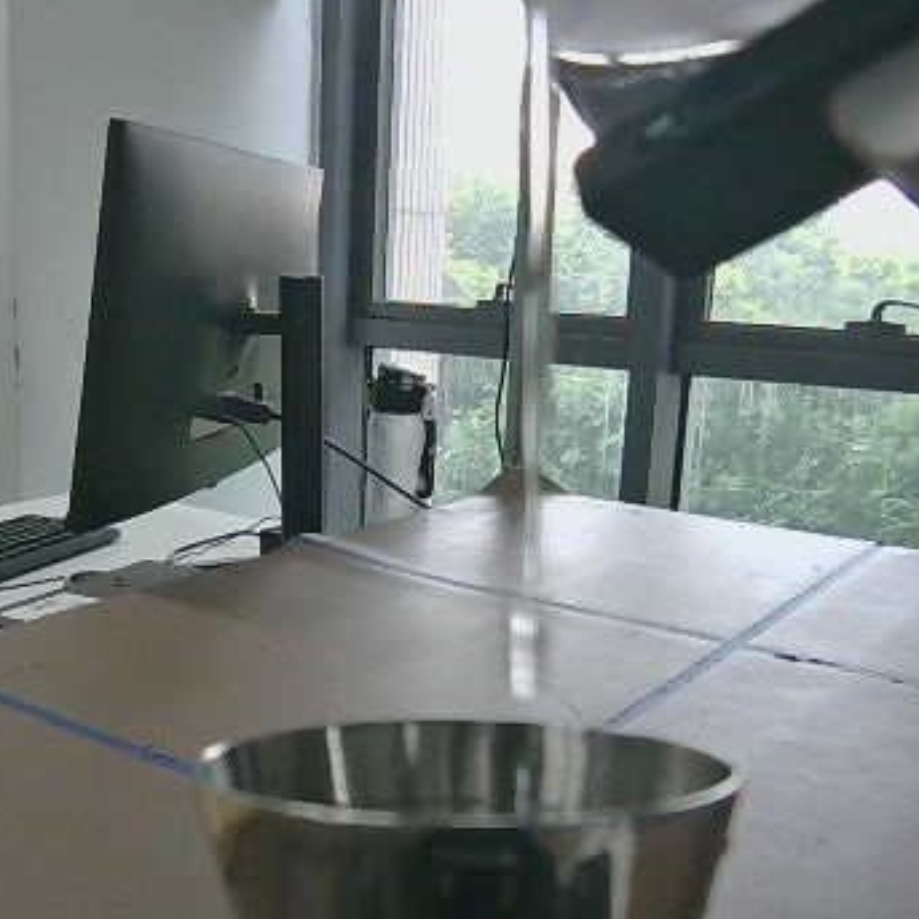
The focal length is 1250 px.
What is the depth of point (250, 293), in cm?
120.6
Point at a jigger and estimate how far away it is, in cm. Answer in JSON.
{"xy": [467, 896], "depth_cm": 22.5}
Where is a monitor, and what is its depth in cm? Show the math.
Position in the image: (204, 226)
Opposite edges: (181, 496), (218, 144)
Size in pixels = √((218 − 181)² + (496 − 144)²) = 354 px
True size ≈ 31.3 cm
Depth = focal length × true size / size in pixels = 1250 × 31.3 / 354 = 110.5 cm
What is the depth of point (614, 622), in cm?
92.4
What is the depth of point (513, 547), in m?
1.135
